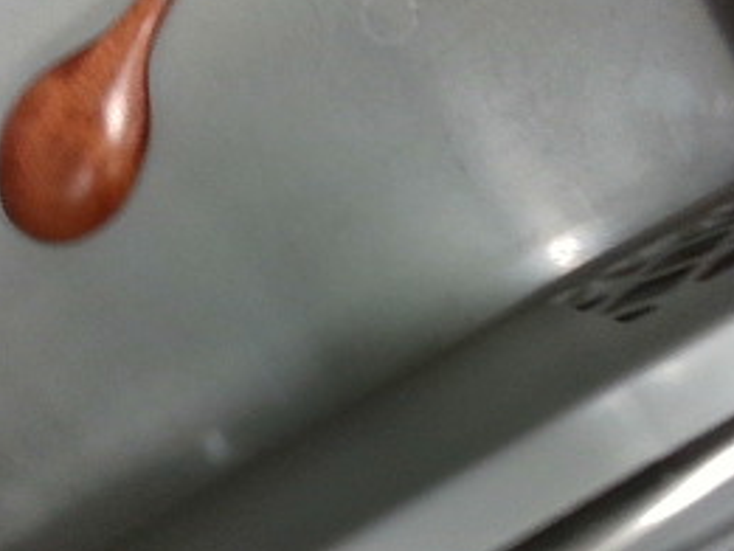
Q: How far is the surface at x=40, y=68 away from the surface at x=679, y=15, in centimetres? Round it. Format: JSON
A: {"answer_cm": 20}
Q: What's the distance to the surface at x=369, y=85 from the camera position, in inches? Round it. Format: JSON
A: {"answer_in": 11}
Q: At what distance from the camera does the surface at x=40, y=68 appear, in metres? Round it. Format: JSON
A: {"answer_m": 0.27}
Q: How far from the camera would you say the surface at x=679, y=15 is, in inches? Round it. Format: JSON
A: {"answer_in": 10}
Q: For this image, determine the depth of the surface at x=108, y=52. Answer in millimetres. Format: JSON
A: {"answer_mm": 256}
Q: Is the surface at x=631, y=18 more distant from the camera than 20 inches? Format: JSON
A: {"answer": false}
